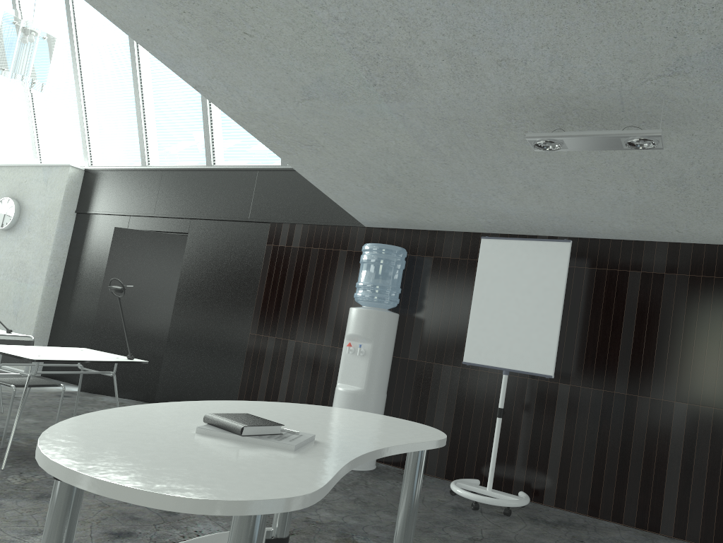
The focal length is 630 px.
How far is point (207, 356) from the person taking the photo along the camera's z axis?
6276mm

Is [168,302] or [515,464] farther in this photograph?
[168,302]

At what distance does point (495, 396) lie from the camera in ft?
15.9

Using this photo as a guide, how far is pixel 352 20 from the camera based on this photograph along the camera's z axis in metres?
2.75

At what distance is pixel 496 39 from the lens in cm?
267

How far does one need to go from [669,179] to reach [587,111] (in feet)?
2.80

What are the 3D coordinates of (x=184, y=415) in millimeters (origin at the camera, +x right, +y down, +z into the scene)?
(-579, 470, 2049)

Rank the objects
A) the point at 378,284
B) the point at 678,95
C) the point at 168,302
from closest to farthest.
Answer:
the point at 678,95 → the point at 378,284 → the point at 168,302

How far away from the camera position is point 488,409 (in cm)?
486

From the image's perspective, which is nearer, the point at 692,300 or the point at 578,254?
the point at 692,300

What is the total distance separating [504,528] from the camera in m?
3.89

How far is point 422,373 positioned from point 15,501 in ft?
9.92

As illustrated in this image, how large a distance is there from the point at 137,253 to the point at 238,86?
12.4 ft

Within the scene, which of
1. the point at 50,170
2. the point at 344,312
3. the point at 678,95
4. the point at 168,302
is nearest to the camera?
the point at 678,95

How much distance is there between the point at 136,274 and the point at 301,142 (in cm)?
346

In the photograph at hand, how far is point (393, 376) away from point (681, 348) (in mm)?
2191

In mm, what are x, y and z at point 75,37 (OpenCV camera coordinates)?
(-3368, -2752, 7384)

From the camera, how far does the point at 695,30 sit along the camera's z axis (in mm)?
2360

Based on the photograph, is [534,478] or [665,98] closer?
[665,98]

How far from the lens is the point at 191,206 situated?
670cm

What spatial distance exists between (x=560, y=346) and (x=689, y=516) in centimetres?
137

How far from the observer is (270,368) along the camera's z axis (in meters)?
5.88

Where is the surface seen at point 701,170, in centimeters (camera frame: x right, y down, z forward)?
(182, -54, 335)
